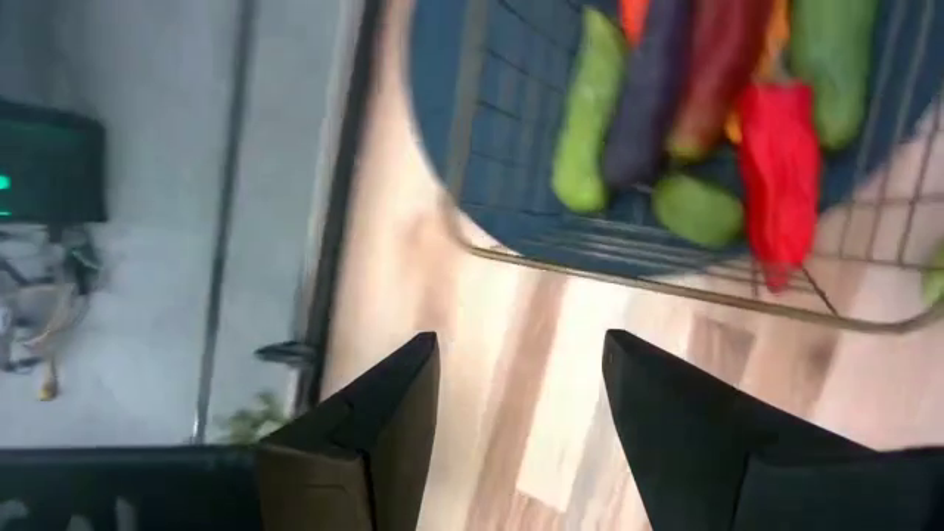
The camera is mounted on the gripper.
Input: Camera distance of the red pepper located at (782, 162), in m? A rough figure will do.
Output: 0.26 meters.
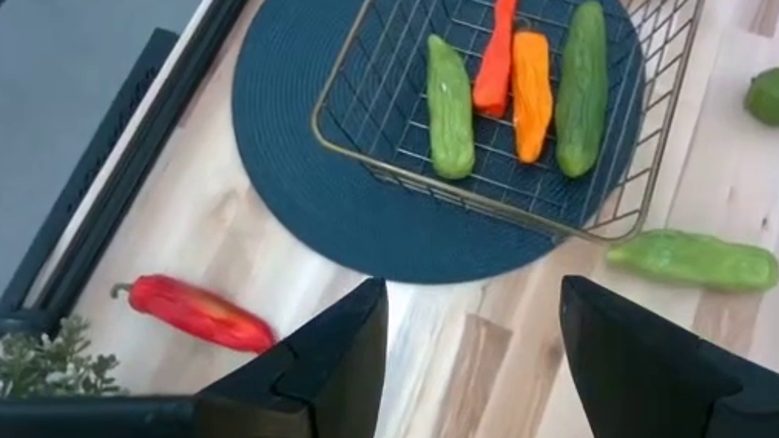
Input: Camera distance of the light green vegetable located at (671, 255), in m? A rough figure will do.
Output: 0.38 meters.
